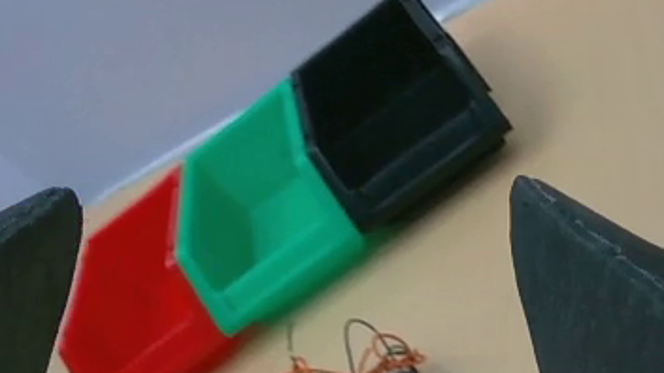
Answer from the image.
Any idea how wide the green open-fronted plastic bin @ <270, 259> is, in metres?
Just about 0.109 metres.
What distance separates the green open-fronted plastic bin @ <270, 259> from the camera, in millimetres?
About 492 millimetres.
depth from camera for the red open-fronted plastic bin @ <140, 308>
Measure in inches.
The camera is 24.3 inches from the red open-fronted plastic bin @ <140, 308>.
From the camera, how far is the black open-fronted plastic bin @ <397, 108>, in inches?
Maybe 23.1 inches.
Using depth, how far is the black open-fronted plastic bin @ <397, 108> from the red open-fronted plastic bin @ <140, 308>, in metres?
Around 0.269 metres, point to point.
